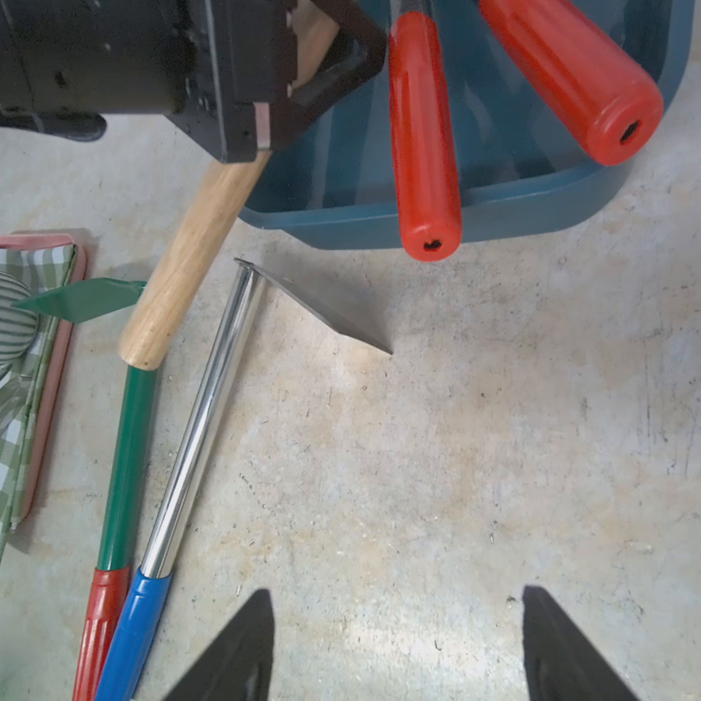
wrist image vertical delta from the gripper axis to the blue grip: down 22.2 cm
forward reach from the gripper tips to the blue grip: 11.7 cm
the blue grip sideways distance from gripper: left 20.9 cm
